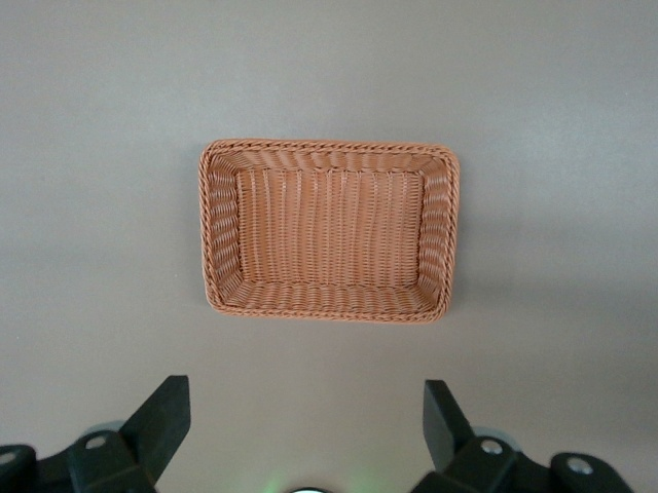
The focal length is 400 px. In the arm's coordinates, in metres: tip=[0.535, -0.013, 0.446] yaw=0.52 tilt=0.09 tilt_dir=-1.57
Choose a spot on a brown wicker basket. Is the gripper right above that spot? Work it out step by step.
Brown wicker basket: pixel (330, 146)
Going straight down, the gripper lands at: (338, 242)
Error right in the picture ≈ -0.006 m
Error up in the picture ≈ 0.136 m
Picture right, in the arm's axes = (cos(yaw), sin(yaw)) = (cos(0.52), sin(0.52)) = (0.868, 0.497)
Picture up, in the arm's axes = (-sin(yaw), cos(yaw)) = (-0.497, 0.868)
Move = error right × picture right + error up × picture up = -0.006 × (0.868, 0.497) + 0.136 × (-0.497, 0.868) = (-0.073, 0.115) m
Target = tip + move = (0.535, -0.013) + (-0.073, 0.115) = (0.462, 0.102) m
Distance to move = √((-0.073)² + 0.115²) = 0.136 m
Lined up (within 0.02 m)? 0.136 ≥ 0.02, so no
